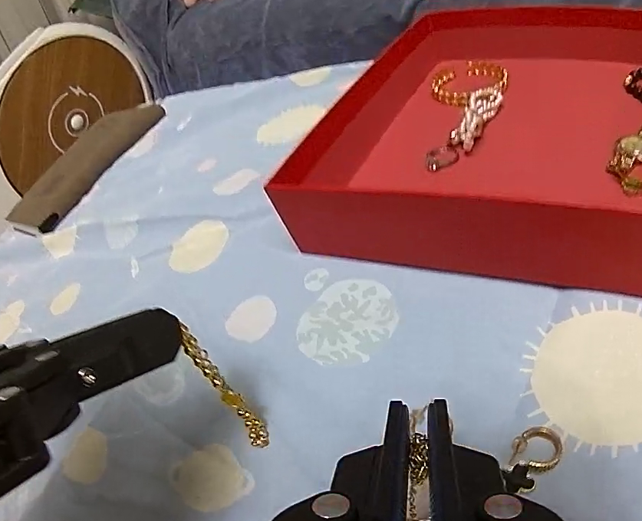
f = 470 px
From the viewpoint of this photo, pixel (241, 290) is 0.27 m away.
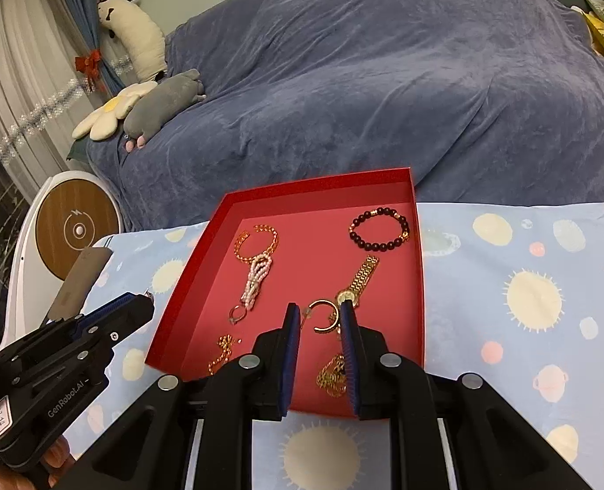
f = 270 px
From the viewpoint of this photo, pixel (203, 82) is 1.12 m away.
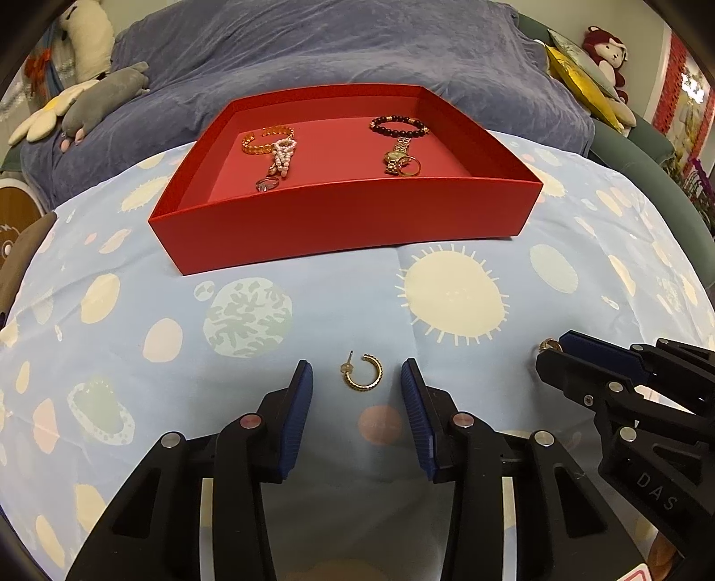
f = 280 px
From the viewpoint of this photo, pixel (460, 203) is 0.15 m away.
